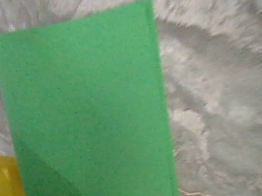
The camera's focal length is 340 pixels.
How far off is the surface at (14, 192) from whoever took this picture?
0.197 meters.
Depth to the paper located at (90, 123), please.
0.142 meters.
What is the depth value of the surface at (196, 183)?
0.111 meters.
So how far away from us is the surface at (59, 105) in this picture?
0.152 meters.
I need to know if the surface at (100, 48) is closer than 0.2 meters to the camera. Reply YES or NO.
YES.
